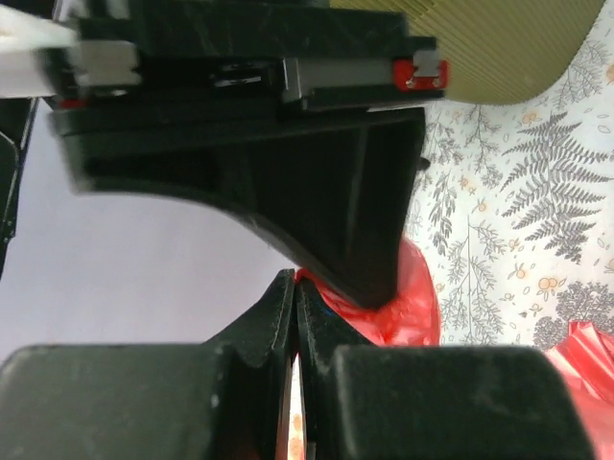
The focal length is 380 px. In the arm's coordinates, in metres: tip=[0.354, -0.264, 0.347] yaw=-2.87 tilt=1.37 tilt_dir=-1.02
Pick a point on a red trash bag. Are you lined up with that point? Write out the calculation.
Red trash bag: at (582, 356)
Spot straight below the gripper: (589, 330)
Gap right in the picture ≈ -0.009 m
Gap up in the picture ≈ -0.022 m
Picture right, in the arm's axes = (cos(yaw), sin(yaw)) = (cos(-2.87), sin(-2.87)) = (-0.963, -0.268)
Picture up, in the arm's axes = (-sin(yaw), cos(yaw)) = (0.268, -0.963)
Move = gap right * picture right + gap up * picture up = -0.009 * (-0.963, -0.268) + (-0.022) * (0.268, -0.963) = (0.003, 0.024) m
New position = tip + move = (0.354, -0.264) + (0.003, 0.024) = (0.357, -0.240) m
Distance to move = sqrt(0.003^2 + 0.024^2) = 0.024 m
Lined up (within 0.02 m)? 0.024 >= 0.02, so no
